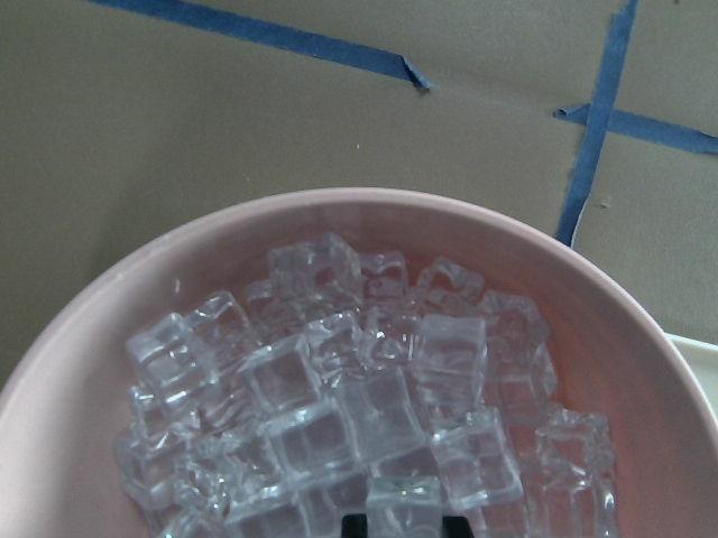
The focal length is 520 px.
Point [257, 109] is how far from the camera? No need to be exact. Tell me briefly. Somewhere near 23 cm.
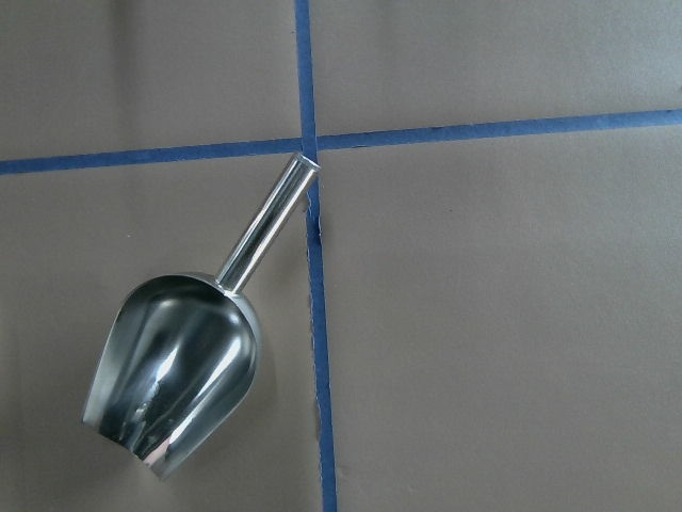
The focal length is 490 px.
Point [380, 246] is how far from the camera? No need to be exact. Tell me briefly. Somewhere near 34 cm.
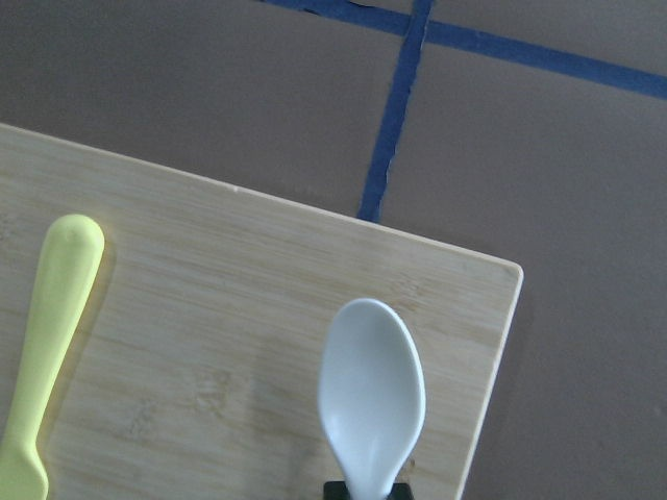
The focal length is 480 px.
Point [557, 28] is how far from the camera? No need to be exact. Tell me briefly. Somewhere near 21 cm.
